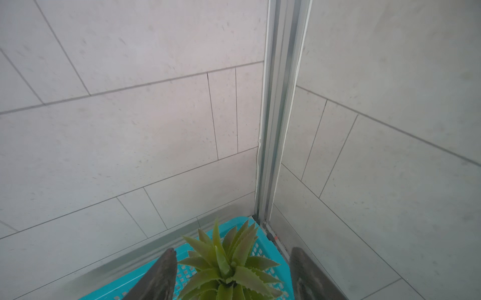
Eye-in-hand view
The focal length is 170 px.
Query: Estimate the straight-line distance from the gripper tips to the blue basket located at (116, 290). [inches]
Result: It's 10.8 inches.
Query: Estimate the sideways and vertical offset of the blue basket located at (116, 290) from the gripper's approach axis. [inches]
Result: It's 7.0 inches left and 7.6 inches down in the gripper's frame.
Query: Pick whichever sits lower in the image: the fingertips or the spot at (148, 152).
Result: The fingertips are lower in the image.
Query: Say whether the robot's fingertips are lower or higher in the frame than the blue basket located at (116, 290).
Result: In the frame, the robot's fingertips appear higher than the blue basket located at (116, 290).
